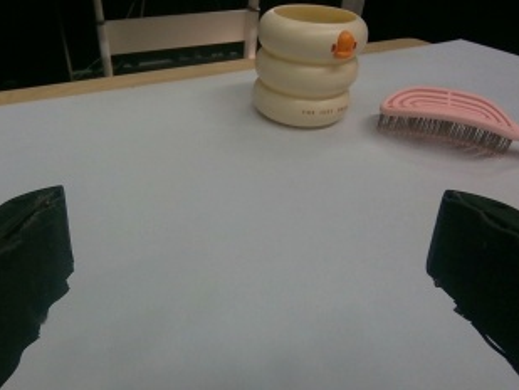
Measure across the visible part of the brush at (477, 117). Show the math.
Real size ≈ 5.2 cm
Edges: (471, 147), (482, 97)
Size in pixels = sqrt((482 - 471)^2 + (147 - 97)^2) = 51 px
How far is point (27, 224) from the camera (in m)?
0.072
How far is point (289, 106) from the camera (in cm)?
35.4
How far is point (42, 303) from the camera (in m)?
0.076
